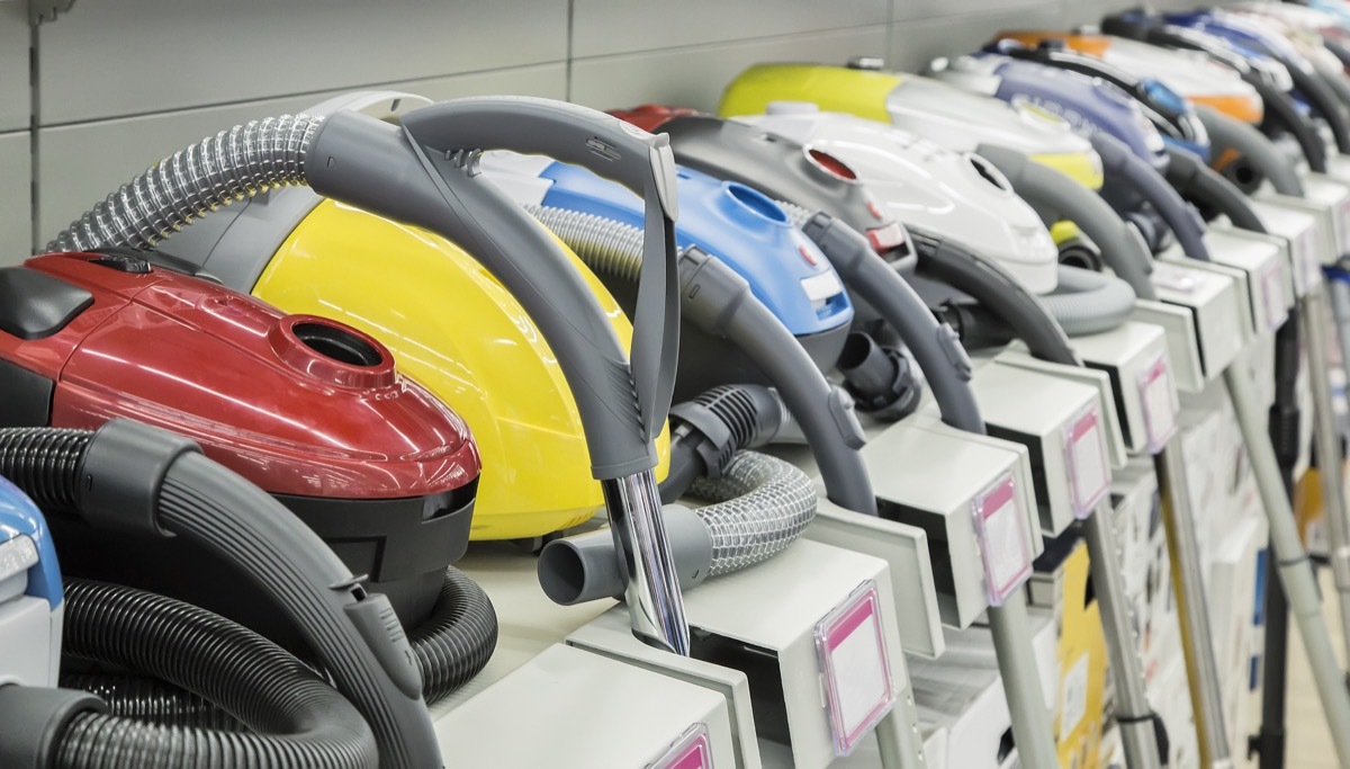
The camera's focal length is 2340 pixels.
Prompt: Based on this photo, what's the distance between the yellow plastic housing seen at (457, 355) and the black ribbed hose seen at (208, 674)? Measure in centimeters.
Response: 37.5

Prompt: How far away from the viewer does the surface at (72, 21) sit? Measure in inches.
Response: 73.2

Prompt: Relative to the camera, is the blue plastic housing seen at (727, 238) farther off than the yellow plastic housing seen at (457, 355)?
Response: yep

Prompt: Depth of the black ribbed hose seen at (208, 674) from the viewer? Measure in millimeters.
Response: 1305

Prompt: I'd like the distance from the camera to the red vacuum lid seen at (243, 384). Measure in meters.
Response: 1.388

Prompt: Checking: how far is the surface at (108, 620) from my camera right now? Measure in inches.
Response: 52.1

